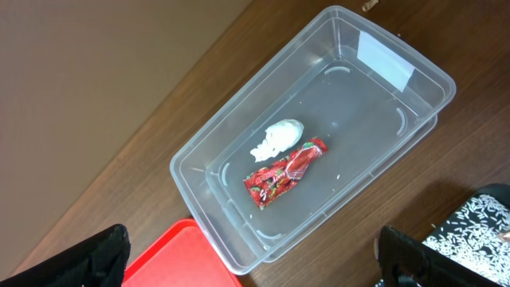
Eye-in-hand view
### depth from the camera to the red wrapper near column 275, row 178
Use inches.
15.5 inches.

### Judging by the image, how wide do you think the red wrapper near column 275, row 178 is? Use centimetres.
4.3 centimetres.

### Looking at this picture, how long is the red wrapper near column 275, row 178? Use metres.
0.134 metres.

